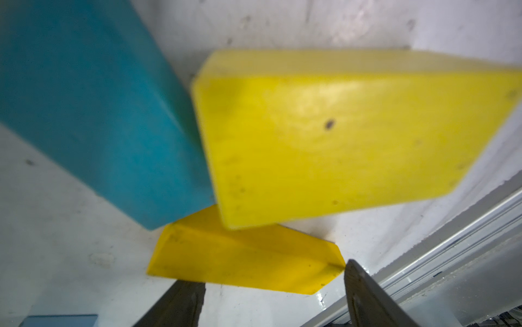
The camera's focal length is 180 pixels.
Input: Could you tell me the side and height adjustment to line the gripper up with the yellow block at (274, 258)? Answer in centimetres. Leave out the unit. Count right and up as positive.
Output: [+0.2, +1.8]
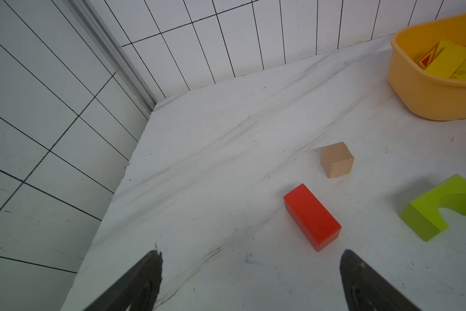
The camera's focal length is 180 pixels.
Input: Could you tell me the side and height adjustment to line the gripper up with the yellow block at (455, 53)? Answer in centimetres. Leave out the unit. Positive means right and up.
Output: [+30.2, +9.4]
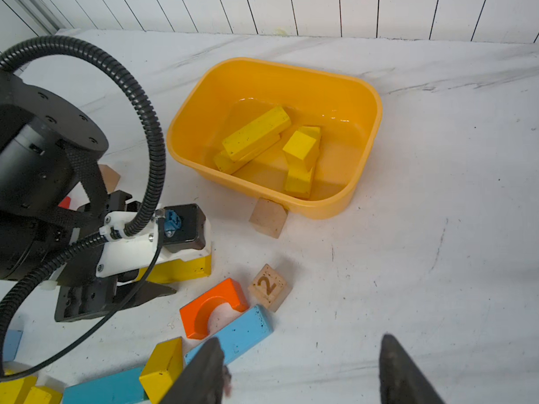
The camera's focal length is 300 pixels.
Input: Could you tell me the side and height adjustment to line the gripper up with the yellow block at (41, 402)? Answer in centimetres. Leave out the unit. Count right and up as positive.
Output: [-26.2, -23.5]
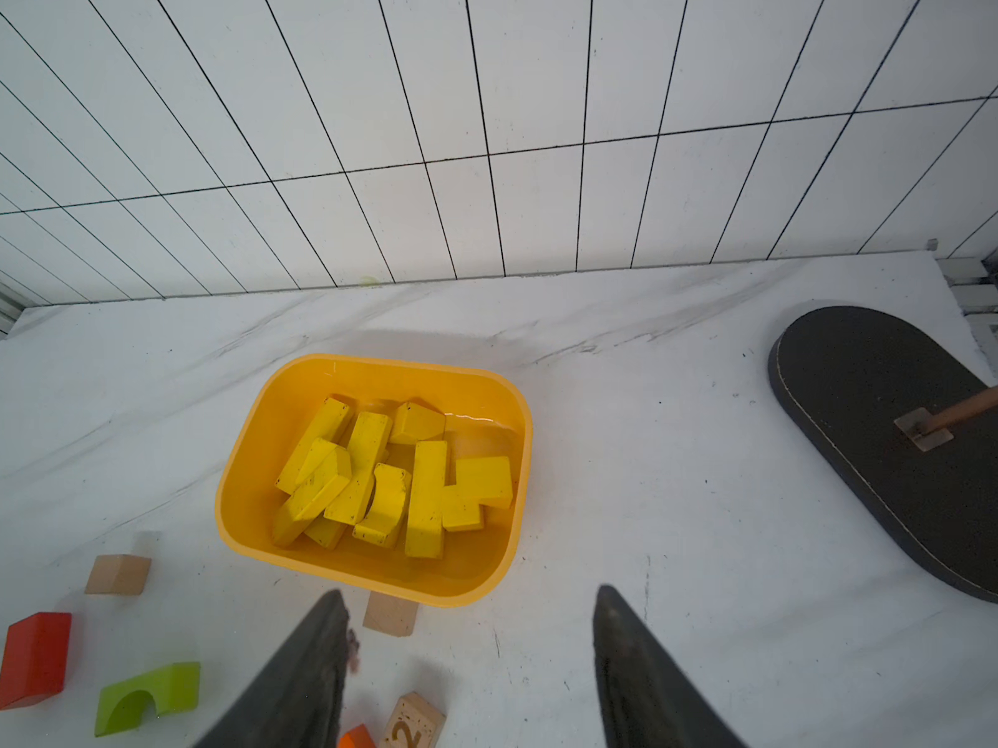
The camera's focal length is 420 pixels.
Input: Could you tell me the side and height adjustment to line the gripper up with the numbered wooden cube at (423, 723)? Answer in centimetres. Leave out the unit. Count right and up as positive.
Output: [-2.9, -22.5]
